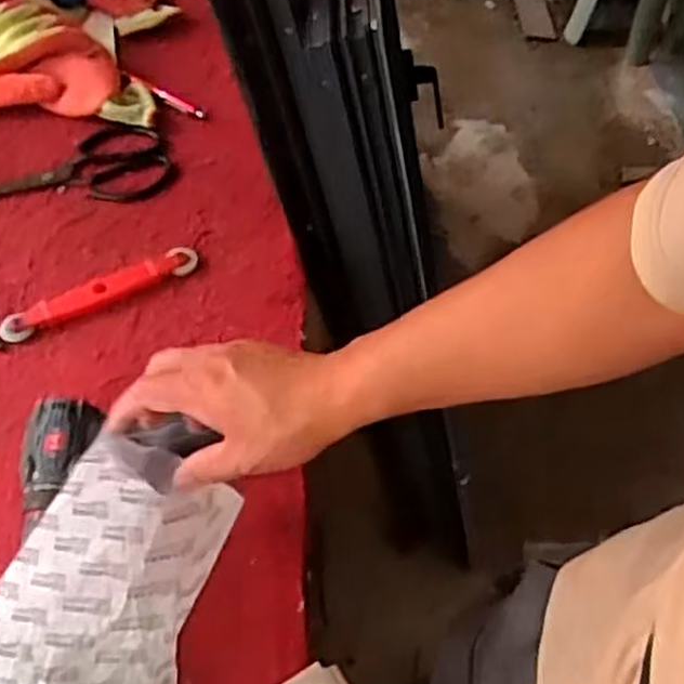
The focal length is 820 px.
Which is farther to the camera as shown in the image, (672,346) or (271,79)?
(271,79)

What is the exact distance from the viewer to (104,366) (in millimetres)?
797

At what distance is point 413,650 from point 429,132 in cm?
135.0

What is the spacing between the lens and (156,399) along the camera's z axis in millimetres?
573

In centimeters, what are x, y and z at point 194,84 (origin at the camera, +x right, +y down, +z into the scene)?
(-18.6, -32.7, 105.1)

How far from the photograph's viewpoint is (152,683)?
56.0 centimetres

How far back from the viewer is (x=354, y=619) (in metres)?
1.484

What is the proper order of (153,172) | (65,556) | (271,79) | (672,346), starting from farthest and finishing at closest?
(153,172)
(271,79)
(65,556)
(672,346)

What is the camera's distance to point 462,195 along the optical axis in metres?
2.111

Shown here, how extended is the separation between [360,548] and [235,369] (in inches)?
39.65

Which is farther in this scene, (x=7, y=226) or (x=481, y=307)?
(x=7, y=226)

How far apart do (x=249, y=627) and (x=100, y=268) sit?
1.293 feet

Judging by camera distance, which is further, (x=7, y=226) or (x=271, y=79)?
(x=7, y=226)

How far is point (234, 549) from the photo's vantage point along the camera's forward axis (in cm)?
65.8

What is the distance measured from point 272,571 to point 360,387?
0.691ft

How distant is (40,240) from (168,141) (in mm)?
195

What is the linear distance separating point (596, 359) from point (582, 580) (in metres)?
0.212

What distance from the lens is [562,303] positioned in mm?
471

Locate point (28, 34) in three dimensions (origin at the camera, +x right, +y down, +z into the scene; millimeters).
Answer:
(-377, -374, 1013)

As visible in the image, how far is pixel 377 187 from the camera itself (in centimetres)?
77.1

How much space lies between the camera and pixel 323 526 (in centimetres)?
148.8

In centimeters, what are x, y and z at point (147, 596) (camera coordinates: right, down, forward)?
(-12.3, 16.2, 53.9)

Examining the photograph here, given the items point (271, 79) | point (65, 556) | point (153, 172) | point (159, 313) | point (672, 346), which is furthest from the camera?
point (153, 172)
